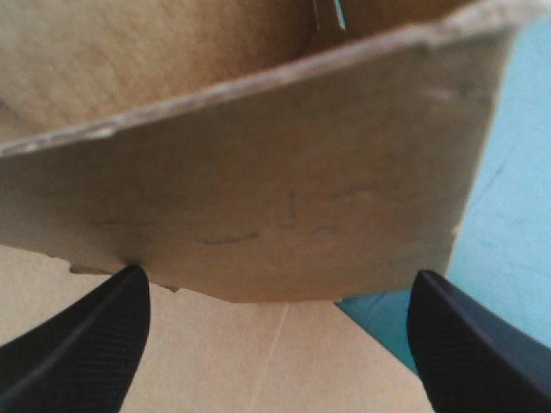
**In terms of distance from the camera, does the point at column 392, row 348 exceed the point at column 530, row 375?**
Yes

**The point at column 171, row 327 vs the point at column 130, row 363: is the first one farther from the camera?**
Yes

**Is the point at column 142, row 243 in front of the point at column 201, row 344, as seen from the camera?**
Yes

